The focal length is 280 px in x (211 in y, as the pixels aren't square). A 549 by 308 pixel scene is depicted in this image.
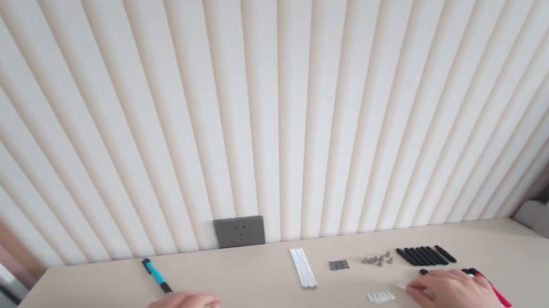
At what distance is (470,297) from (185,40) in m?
1.012

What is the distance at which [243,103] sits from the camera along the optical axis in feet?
3.252

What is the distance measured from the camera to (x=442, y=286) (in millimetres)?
319

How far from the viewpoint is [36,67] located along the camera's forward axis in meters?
0.328

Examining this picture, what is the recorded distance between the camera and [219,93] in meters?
0.972

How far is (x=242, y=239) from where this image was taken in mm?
500

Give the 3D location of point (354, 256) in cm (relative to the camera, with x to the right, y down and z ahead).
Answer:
(14.2, 24.4, 46.7)

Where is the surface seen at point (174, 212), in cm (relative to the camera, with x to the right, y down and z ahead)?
(-16.7, 13.1, 45.3)

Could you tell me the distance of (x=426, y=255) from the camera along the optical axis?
1.532 feet

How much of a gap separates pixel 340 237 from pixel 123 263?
406mm

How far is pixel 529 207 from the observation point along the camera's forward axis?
576 millimetres

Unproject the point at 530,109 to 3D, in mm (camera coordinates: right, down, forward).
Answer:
(407, -92, 457)

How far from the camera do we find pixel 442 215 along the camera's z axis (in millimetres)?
566

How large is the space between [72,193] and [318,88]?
2.543ft

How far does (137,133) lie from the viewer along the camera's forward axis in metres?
0.378
